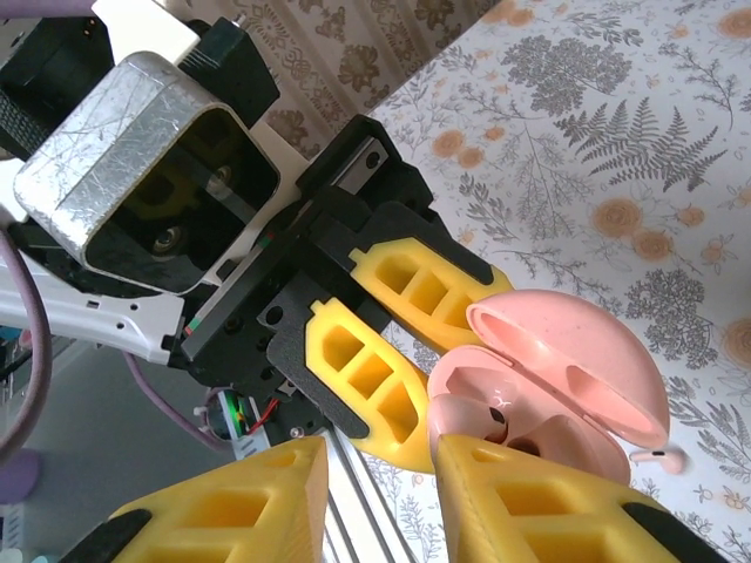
The case lid's position minus the fingertip position, in camera axes x right, y down, z forward, units of m: what is it?

0.037, -0.023, -0.002

Find x, y, z, in m, such that the earbud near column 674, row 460 is at the fingertip point plus (x, y, z) along the camera axes x right, y down, z forward.

0.209, 0.092, 0.229

